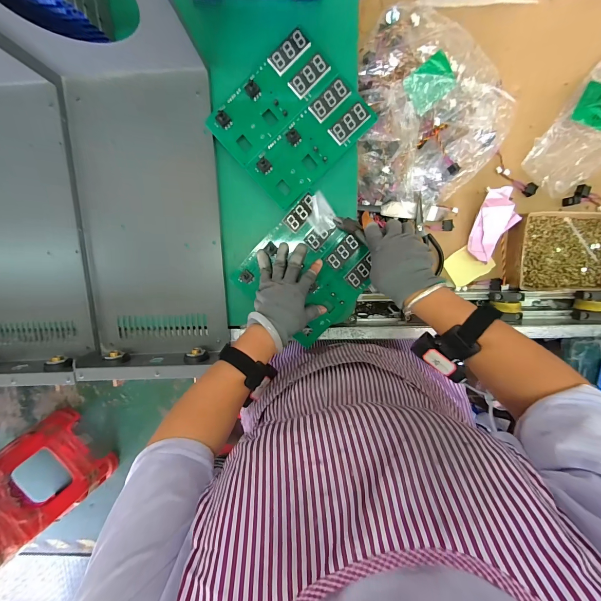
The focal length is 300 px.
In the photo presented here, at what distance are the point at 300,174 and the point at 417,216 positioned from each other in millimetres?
219

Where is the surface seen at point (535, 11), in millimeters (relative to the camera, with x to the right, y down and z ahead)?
(381, -469, 483)

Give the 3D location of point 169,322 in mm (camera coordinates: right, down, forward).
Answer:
(-227, 38, 514)

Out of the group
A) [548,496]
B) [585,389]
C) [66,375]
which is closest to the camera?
[548,496]

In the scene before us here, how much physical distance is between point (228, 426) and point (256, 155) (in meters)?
0.38

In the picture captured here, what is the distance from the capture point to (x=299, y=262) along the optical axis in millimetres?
452

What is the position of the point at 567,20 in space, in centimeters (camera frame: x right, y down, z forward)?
(43.2, -45.2, 48.1)

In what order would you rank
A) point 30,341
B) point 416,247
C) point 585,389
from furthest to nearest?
point 30,341 > point 416,247 > point 585,389

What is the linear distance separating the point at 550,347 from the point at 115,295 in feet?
2.50

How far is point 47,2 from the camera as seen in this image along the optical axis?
1.198 feet

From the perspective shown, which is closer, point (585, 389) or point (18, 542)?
point (585, 389)

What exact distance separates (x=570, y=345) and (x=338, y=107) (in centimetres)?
54.2

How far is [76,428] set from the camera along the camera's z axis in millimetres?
1274

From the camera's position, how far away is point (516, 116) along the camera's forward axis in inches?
20.47

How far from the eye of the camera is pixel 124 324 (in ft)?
1.69

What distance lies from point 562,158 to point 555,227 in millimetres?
114

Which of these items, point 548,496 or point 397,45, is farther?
point 397,45

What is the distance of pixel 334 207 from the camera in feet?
1.56

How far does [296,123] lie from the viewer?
0.45 metres

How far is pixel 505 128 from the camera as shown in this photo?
47.4 centimetres

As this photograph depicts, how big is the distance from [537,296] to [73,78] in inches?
33.52

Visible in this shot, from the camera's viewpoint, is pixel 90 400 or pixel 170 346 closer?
pixel 170 346

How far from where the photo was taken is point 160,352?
52.0 centimetres
